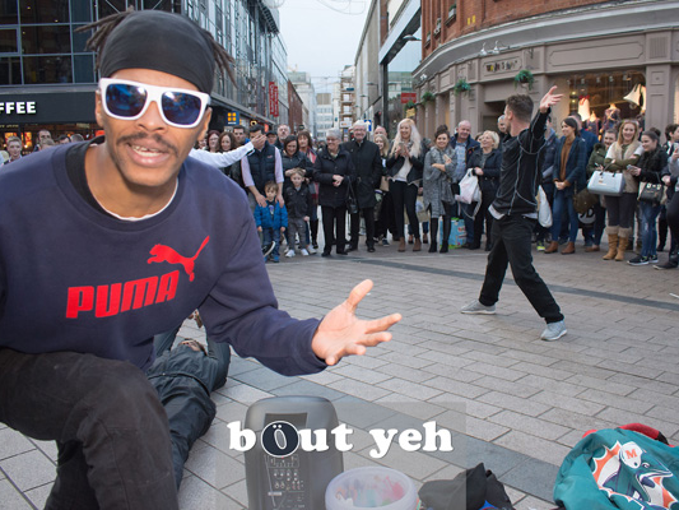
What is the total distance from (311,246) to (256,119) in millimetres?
42414

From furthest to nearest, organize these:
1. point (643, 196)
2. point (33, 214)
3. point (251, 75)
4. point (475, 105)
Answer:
point (251, 75) → point (475, 105) → point (643, 196) → point (33, 214)

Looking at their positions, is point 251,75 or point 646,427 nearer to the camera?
point 646,427

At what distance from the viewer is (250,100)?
49.1 metres

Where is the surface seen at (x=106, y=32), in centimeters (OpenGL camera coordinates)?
(-73, 70, -196)

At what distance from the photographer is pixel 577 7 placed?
679 inches

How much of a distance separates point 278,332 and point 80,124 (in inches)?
925

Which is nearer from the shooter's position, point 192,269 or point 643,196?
point 192,269

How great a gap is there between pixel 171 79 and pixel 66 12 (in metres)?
23.5

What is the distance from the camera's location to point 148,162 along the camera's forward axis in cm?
175

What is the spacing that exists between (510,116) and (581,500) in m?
3.97

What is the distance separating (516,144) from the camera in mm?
5598

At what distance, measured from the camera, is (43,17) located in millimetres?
21869

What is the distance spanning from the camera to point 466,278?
26.6 feet

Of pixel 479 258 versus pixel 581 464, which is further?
pixel 479 258

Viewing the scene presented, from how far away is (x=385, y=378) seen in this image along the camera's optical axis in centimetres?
434

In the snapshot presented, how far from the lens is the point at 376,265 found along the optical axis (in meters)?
9.40

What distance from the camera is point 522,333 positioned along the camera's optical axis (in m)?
5.51

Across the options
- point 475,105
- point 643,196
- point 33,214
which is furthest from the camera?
point 475,105

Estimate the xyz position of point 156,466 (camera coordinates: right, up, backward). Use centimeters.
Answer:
(-45, -52, -153)

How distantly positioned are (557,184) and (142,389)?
9.38m

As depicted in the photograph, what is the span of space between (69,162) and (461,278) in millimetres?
6771

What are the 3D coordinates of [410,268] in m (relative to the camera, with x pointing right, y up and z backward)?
(1.03, -0.19, -9.00)
